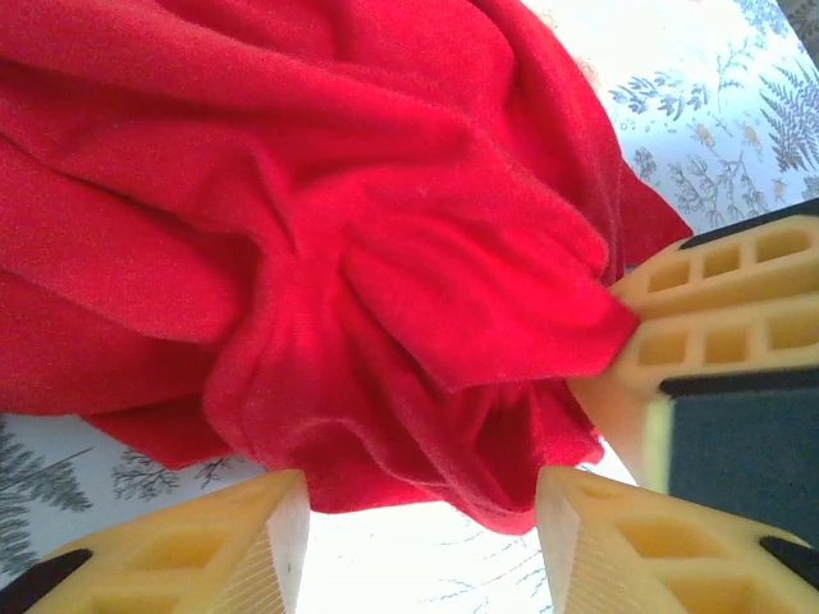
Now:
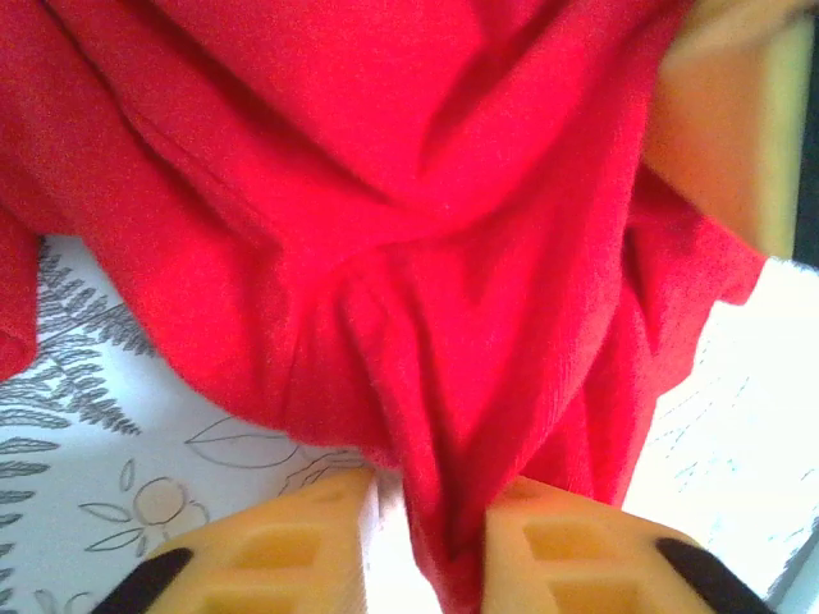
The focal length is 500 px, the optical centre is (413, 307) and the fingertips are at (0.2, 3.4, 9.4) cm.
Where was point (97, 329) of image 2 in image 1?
[30, 488]
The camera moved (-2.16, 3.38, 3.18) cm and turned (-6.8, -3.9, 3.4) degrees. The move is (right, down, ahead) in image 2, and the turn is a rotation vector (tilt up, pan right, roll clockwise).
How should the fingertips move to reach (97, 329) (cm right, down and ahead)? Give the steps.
Same point in image 1: (30, 488)
Lens distortion: small
With the camera's turn undone = (30, 488) rotated by (6.8, 3.9, -3.4) degrees = (102, 436)
Shift in y = 436 − 329 = 107 px
Pixels from centre = 436 − 307 = 129 px
Depth = (focal length × move down − pixels from centre × move ahead) / shift = (500 × 3.38 − 129 × 3.18) / 107 = (1690 − 410.22) / 107 = 1279.78 / 107 = 12.0 cm
Right of the camera = (x − centre x) × depth / focal length = (97 − 413) × 12.0 / 500 = -7.6 cm
Down from the camera = (y − centre y) × depth / focal length = (329 − 307) × 12.0 / 500 = 0.5 cm
Offset = (right, down, depth) − fingertips = (-7.6, 0.5, 12.0) − (0.2, 3.4, 9.4) = (-7.8, -2.9, 2.6) cm
Would the fingertips close on that exact spot? no
